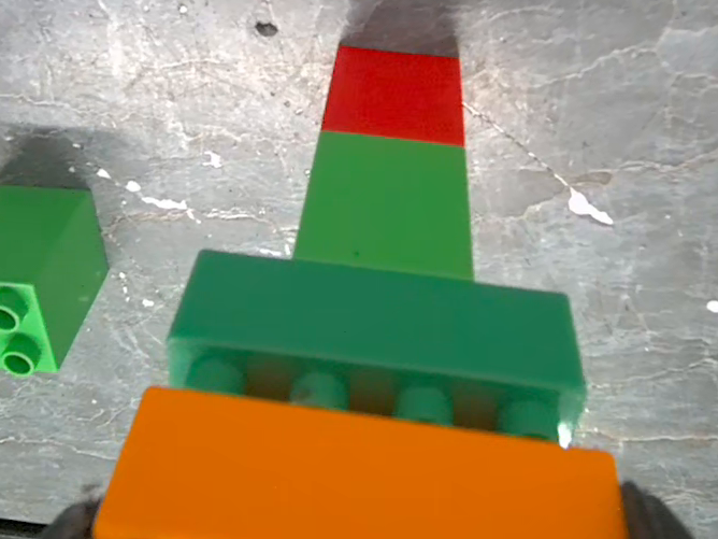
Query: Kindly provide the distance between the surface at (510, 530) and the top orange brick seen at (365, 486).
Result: The vector from the surface at (510, 530) to the top orange brick seen at (365, 486) has a length of 1.8 cm.
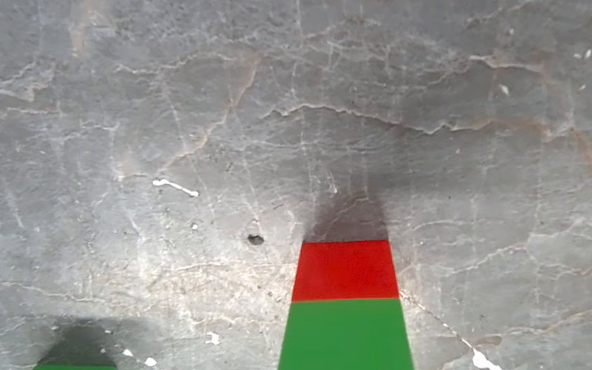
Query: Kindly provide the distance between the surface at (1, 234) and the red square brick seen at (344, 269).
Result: The vector from the surface at (1, 234) to the red square brick seen at (344, 269) has a length of 12.4 cm.
